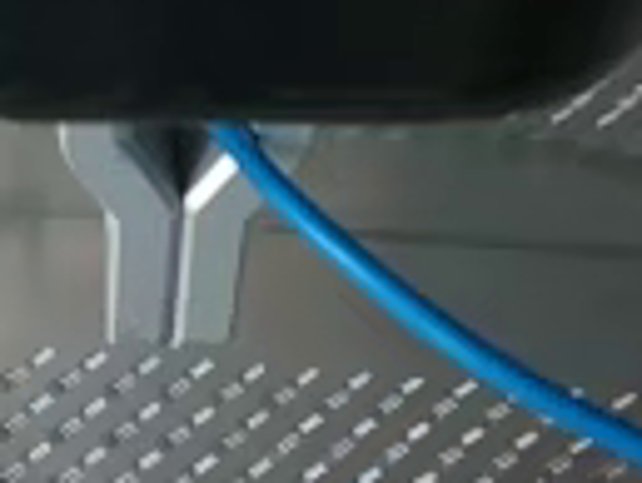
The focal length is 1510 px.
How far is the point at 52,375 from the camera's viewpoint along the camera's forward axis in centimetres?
55.8

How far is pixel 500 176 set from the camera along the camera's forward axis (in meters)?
0.661

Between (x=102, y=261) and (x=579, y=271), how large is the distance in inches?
7.66

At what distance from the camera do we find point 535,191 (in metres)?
0.660

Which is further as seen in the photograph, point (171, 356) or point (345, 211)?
point (345, 211)

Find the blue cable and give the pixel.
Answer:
(574, 415)

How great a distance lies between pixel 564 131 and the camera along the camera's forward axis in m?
0.684

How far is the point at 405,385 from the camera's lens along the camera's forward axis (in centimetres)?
59.1

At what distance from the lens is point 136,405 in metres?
0.559

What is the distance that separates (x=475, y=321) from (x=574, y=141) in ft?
0.360

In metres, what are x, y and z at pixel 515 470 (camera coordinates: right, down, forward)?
(0.070, 0.084, 0.580)

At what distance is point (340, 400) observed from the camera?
1.904 ft

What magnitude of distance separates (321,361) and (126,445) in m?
0.085

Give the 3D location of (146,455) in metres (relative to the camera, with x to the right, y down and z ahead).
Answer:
(-0.063, 0.078, 0.548)

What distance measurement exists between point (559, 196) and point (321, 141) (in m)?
0.102

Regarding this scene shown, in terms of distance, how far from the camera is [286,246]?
61.5cm

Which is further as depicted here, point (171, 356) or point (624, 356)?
point (624, 356)
